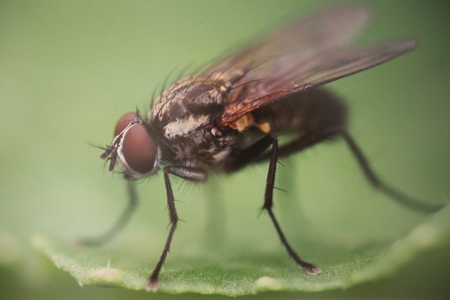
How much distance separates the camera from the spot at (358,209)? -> 0.7 in
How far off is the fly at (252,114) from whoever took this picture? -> 0.8 in
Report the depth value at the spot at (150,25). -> 1.0 in
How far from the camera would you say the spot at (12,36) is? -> 0.9 in
